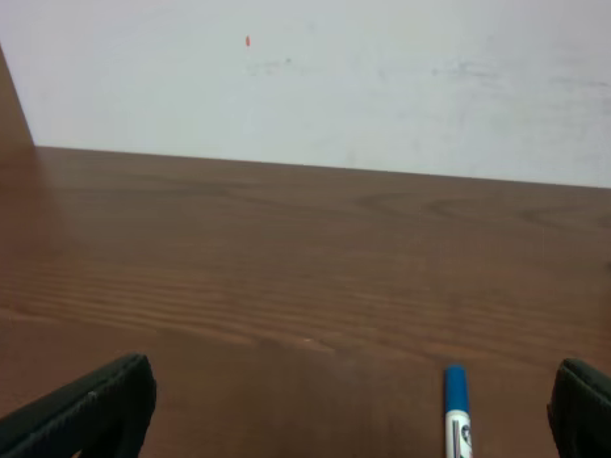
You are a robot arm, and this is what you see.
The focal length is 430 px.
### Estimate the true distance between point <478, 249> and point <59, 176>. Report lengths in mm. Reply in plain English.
Taking depth into account, point <478, 249> and point <59, 176> are 558 millimetres apart.

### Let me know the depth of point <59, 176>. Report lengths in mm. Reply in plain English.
The range from the camera to point <59, 176> is 618 millimetres.

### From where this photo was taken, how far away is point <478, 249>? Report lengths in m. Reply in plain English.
The distance from the camera to point <478, 249> is 0.438 metres.

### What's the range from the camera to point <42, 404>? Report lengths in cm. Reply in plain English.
Point <42, 404> sits 7.4 centimetres from the camera.

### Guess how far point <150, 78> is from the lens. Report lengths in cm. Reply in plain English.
Point <150, 78> lies at roughly 62.0 centimetres from the camera.

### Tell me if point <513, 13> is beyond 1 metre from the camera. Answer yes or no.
no

